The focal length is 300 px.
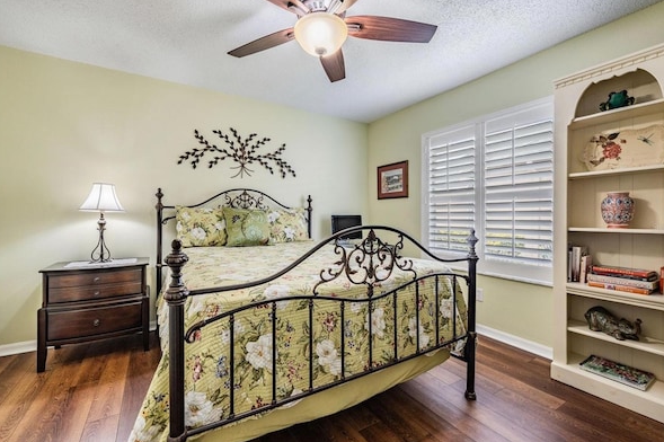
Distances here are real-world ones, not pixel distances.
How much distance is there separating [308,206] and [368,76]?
1.69 m

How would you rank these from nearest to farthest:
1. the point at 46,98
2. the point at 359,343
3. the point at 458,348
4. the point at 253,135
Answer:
1. the point at 359,343
2. the point at 458,348
3. the point at 46,98
4. the point at 253,135

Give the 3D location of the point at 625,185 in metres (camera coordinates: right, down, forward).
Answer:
(1.96, -0.24, 2.04)

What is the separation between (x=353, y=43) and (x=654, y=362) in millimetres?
3007

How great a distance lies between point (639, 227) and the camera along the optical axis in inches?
77.4

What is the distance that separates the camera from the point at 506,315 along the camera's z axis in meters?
2.75

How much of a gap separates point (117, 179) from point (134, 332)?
1.42 meters

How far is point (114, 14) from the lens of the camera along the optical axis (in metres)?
2.08

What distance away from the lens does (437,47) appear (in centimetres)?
248

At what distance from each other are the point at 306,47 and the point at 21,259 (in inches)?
114

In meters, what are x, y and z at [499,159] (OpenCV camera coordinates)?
(1.54, -0.56, 2.80)

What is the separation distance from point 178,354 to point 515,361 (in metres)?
2.47

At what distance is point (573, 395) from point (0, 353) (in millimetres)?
4254

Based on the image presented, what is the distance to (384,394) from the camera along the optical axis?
1.93 metres

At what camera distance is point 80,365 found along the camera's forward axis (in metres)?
2.27

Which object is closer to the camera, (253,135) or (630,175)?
(630,175)

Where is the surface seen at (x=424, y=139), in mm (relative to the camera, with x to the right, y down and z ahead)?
(1079, -951, 3570)

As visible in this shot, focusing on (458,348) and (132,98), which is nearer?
(458,348)

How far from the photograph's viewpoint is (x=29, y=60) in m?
2.58

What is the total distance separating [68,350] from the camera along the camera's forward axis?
99.9 inches

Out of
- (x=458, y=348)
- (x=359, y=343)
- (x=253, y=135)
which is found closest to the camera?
(x=359, y=343)

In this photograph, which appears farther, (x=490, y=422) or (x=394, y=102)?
(x=394, y=102)

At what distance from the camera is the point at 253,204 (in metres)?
3.56
